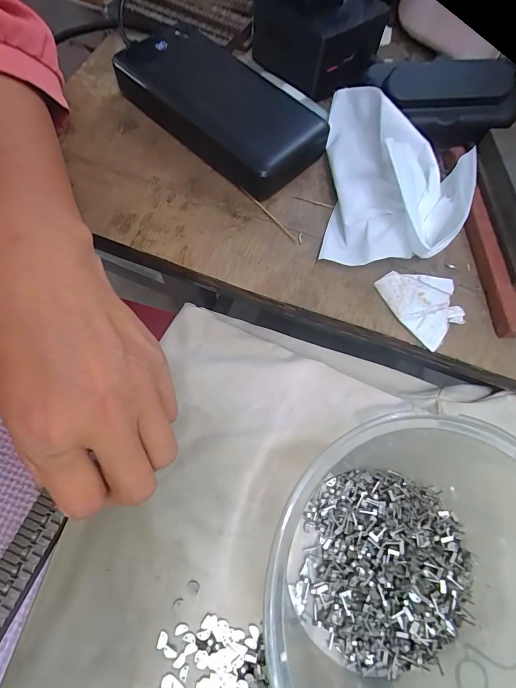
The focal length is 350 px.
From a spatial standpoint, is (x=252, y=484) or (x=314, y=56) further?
(x=314, y=56)

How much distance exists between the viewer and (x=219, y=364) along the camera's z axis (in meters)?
0.227

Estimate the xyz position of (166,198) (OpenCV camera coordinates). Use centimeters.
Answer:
(-6.2, -10.0, 24.1)

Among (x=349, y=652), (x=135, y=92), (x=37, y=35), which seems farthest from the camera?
(x=135, y=92)

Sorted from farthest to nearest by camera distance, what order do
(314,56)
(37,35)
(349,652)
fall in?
(314,56) → (37,35) → (349,652)

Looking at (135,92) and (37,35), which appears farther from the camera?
(135,92)

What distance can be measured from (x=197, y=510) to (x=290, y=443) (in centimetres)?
6.3

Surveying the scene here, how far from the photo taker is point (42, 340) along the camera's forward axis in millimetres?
142

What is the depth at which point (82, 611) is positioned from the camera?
175mm

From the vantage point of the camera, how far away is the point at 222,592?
183 mm

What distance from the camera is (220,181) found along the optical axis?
25.0 centimetres

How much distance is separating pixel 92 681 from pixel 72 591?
0.039 m

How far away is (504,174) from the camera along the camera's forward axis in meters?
0.226

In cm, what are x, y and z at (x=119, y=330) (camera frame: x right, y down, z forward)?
(-6.4, -0.6, 16.3)

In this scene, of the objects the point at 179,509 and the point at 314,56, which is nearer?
the point at 179,509

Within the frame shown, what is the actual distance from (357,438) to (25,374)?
0.135 meters

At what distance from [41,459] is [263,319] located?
0.151 metres

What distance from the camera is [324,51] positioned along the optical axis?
270 mm

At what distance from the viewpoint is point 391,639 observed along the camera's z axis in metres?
0.182

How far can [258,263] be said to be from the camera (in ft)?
0.745

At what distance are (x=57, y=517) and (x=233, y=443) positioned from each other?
98mm

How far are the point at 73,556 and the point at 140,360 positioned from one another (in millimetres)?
112

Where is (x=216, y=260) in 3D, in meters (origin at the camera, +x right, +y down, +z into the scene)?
(-0.026, -0.053, 0.224)
